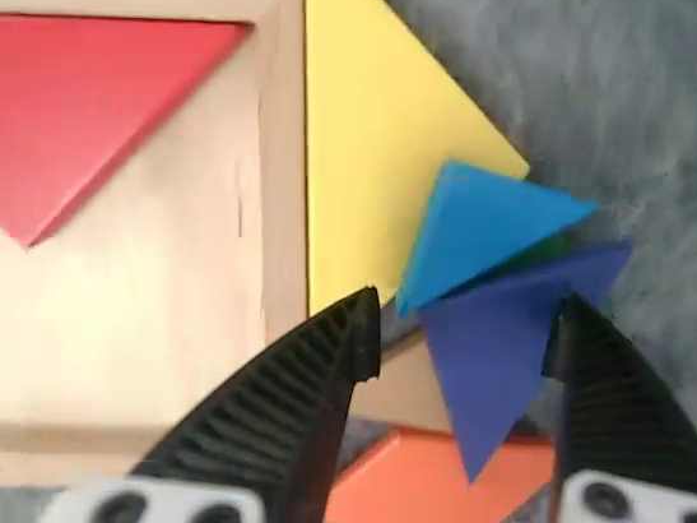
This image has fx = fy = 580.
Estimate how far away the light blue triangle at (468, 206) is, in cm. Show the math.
Actual size ≈ 2.6 cm
Endpoints: (446, 163), (500, 265)
Size in the image = √((500 − 446)² + (265 − 163)²) = 115 px
Depth = focal length × actual size ÷ size in the image = 580 × 2.6 ÷ 115 = 13.1 cm
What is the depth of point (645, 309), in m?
0.148
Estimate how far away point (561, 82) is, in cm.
13.4
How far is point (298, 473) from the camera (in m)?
0.079
